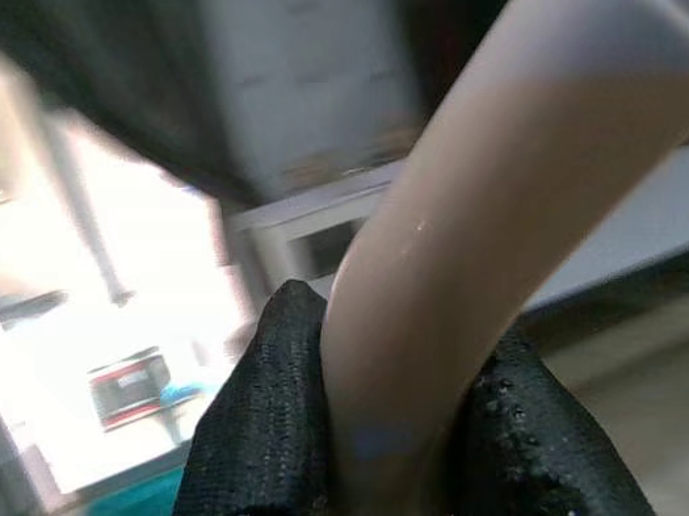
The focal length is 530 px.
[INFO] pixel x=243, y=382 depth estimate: 6.2 cm
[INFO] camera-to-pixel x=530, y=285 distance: 6.1 cm
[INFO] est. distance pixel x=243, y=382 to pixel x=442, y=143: 3.6 cm
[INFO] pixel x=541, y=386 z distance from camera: 6.3 cm
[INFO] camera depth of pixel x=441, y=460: 6.9 cm
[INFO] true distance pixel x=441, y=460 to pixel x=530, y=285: 2.6 cm
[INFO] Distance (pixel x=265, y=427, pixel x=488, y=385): 2.7 cm
